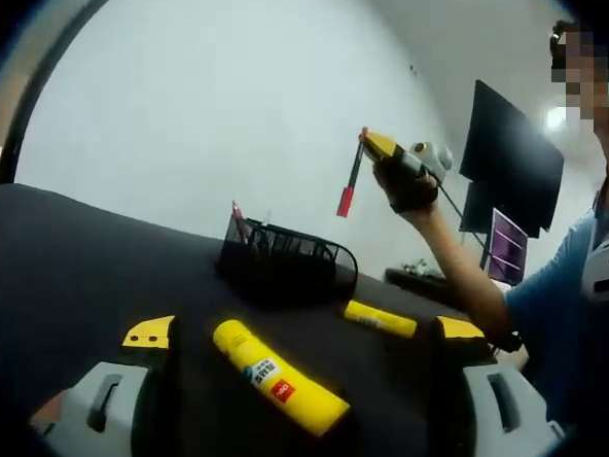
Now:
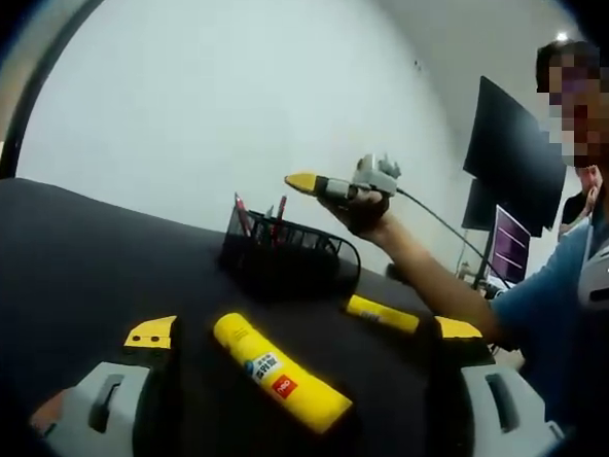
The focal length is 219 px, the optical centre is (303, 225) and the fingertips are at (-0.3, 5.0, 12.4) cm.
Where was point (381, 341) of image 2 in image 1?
[379, 345]
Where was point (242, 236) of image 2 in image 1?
[239, 243]
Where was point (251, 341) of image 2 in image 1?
[250, 347]
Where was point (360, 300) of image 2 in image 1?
[358, 305]
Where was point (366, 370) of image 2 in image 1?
[364, 374]
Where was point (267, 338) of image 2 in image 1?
[266, 343]
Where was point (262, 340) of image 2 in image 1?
[261, 345]
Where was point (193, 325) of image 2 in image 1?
[192, 326]
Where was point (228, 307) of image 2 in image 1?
[227, 312]
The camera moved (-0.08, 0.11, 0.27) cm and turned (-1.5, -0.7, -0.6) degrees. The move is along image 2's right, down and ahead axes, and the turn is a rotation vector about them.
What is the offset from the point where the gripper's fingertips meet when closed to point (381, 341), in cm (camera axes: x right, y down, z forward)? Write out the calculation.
In image 1: (379, 345)
Lens distortion: too large to triangulate
Depth by eye ≈ 23.1 cm
Right of the camera ≈ 9.7 cm
Down from the camera ≈ 14.3 cm
From the fingertips = (right, down, depth) − fingertips = (9.7, 14.3, 23.1) − (-0.3, 5.0, 12.4) = (10.0, 9.3, 10.7) cm
Is that point where the fingertips would close? no
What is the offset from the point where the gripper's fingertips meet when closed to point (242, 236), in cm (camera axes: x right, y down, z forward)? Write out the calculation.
In image 1: (239, 243)
Lens distortion: small
Corrected for the turn = (239, 243) rotated by (1.5, 0.7, 0.6) degrees = (242, 237)
Disparity in y = 237 − 236 = 1 px, too small to triangulate
Depth by eye ≈ 32.5 cm
Right of the camera ≈ -9.3 cm
Down from the camera ≈ 1.6 cm
From the fingertips = (right, down, depth) − fingertips = (-9.3, 1.6, 32.5) − (-0.3, 5.0, 12.4) = (-9.0, -3.4, 20.1) cm
Is that point where the fingertips would close? no
